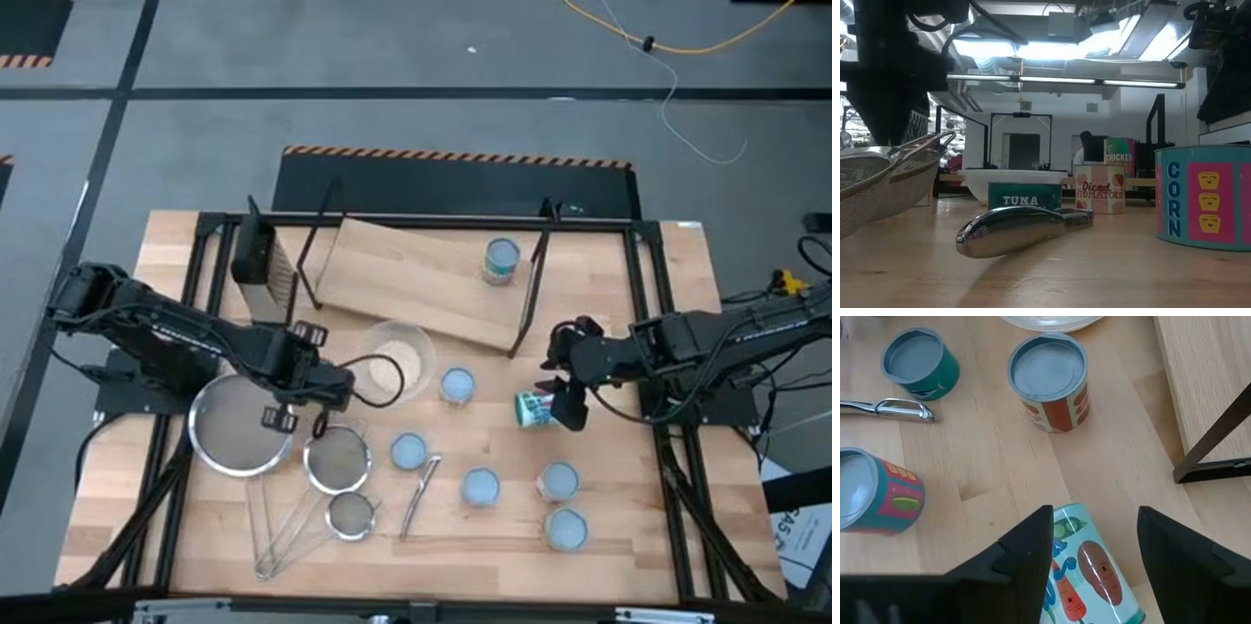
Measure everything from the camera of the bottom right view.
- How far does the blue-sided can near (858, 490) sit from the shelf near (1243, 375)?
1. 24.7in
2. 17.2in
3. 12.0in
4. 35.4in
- 3
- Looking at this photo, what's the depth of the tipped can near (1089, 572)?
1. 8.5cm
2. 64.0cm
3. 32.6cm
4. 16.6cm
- 4
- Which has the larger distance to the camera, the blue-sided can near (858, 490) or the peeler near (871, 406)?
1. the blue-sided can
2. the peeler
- 2
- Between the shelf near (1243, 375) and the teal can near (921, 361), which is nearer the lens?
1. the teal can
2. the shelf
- 2
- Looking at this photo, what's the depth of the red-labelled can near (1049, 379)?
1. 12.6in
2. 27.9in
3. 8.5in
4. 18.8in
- 3
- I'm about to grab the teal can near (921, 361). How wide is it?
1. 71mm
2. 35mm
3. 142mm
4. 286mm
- 1
